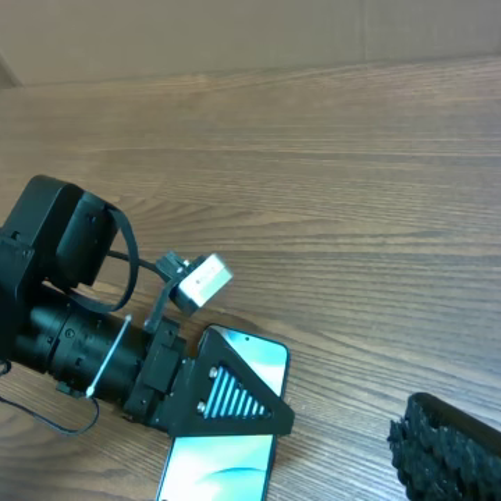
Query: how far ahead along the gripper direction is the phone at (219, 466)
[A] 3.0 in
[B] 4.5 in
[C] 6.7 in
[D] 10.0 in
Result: [C]
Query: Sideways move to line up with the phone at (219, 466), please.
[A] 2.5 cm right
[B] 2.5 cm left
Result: [A]
